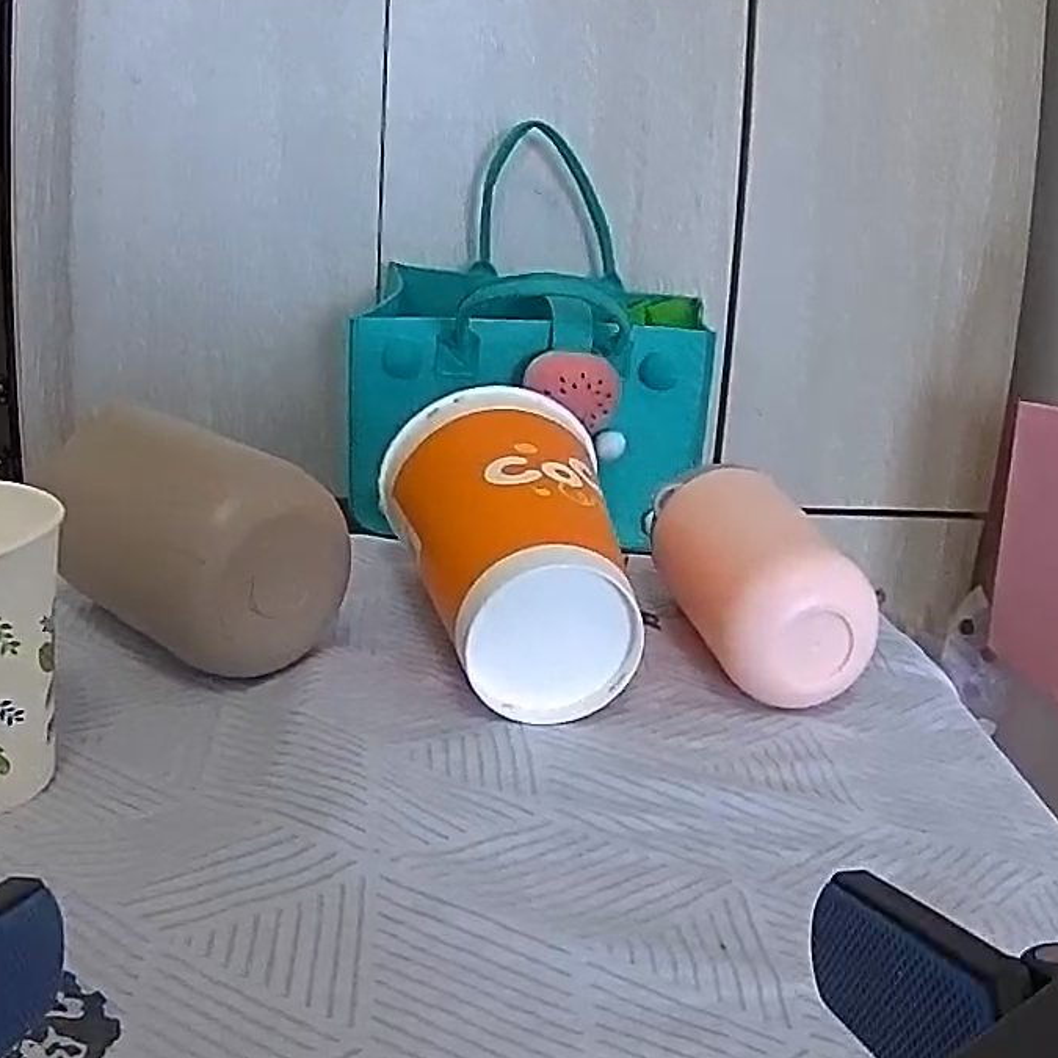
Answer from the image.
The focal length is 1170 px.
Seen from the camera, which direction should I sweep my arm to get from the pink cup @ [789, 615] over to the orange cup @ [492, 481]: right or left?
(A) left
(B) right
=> A
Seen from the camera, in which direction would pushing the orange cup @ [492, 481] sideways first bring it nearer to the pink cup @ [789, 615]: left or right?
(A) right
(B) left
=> A
